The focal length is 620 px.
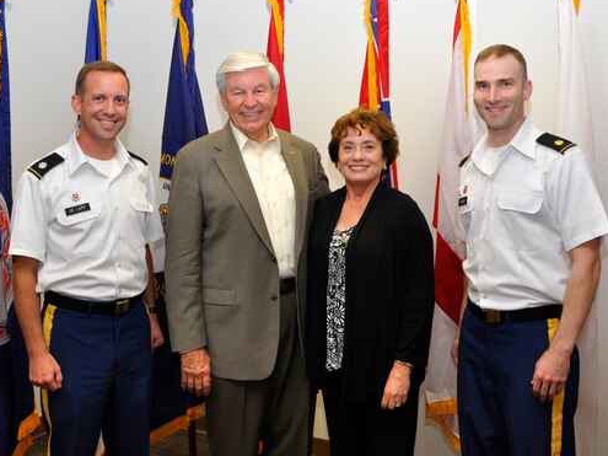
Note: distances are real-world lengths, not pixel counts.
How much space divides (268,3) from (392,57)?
0.76 metres

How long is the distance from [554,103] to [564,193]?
96 cm

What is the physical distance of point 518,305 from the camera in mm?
1903

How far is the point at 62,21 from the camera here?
11.4ft

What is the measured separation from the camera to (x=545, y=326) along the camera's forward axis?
1.88 metres

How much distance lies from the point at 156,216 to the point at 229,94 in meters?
0.56

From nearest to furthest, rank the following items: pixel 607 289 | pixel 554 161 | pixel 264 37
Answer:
1. pixel 554 161
2. pixel 607 289
3. pixel 264 37

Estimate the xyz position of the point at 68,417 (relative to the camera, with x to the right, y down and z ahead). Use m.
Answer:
(-0.76, 0.61, 2.00)

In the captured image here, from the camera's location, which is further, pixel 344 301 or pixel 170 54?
pixel 170 54

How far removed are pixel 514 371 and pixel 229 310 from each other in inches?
36.0

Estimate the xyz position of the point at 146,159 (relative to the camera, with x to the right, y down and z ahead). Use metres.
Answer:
(-0.95, -0.41, 3.74)

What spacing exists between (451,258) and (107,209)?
55.2 inches

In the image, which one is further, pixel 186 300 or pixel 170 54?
pixel 170 54

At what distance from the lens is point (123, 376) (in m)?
2.09

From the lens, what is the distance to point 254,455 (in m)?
2.15

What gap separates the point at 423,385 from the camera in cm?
297

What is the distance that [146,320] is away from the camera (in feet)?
7.34

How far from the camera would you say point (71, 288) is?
6.74 feet

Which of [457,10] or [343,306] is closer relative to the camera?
[343,306]

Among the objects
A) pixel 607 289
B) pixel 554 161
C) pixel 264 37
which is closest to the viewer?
pixel 554 161

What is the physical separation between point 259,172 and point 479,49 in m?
1.25

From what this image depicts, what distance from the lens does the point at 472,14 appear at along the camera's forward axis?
8.97 feet

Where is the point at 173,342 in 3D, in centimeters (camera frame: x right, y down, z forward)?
(-43, 38, 206)
